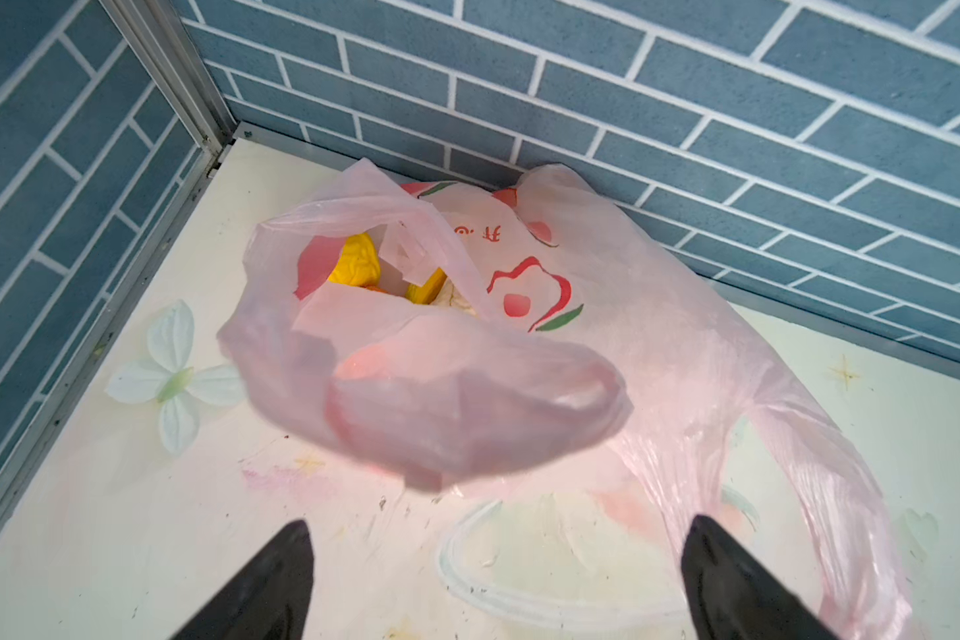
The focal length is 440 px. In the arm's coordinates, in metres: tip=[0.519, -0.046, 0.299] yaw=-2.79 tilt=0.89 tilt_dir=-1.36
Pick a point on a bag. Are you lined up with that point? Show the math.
Bag: pixel (514, 248)
Spot straight below the gripper: (426, 503)
Offset right in the image ≈ 0.046 m
Offset up in the image ≈ 0.151 m
Image right, in the arm's axes = (cos(yaw), sin(yaw)) = (cos(-2.79), sin(-2.79)) = (-0.939, -0.344)
Image up, in the arm's axes = (-sin(yaw), cos(yaw)) = (0.344, -0.939)
Move = offset right × image right + offset up × image up = 0.046 × (-0.939, -0.344) + 0.151 × (0.344, -0.939) = (0.009, -0.158) m
Target = tip + move = (0.519, -0.046) + (0.009, -0.158) = (0.528, -0.204) m
Length of the move = √(0.009² + (-0.158)²) = 0.158 m
Lined up (within 0.02 m)? 0.158 ≥ 0.02, so no
